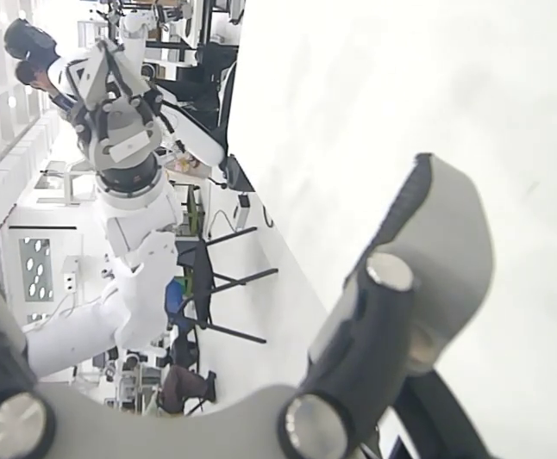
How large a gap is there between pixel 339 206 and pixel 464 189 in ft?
0.90

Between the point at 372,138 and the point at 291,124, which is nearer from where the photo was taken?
the point at 372,138

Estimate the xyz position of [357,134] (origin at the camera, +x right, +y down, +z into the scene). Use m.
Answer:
(0.063, -0.083, 0.331)

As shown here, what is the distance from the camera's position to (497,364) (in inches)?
9.06

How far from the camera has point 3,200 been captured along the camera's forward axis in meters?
4.20

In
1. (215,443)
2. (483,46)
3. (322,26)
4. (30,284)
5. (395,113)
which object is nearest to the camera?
(215,443)

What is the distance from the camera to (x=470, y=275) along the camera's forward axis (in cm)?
9.0

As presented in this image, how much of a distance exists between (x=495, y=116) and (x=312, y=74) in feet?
0.74

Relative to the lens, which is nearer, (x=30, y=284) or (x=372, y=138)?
(x=372, y=138)

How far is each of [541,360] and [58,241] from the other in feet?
17.14

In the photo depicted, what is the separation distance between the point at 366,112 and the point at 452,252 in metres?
0.25

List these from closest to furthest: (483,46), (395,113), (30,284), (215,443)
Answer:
(215,443) < (483,46) < (395,113) < (30,284)

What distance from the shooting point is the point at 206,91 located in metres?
2.05

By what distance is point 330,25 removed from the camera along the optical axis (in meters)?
0.35

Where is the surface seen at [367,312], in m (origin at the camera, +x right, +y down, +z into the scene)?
(0.015, 0.014, 0.079)

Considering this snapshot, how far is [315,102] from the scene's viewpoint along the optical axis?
0.40 meters

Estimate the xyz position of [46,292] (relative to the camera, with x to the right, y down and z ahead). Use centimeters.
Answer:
(-298.0, 80.1, 464.0)

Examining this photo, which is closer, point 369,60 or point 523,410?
point 523,410

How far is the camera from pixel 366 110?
0.32 meters

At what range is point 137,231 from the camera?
1.417 ft

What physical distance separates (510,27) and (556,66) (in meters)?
0.03

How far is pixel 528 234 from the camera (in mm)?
204

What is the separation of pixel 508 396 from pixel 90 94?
1.016 ft
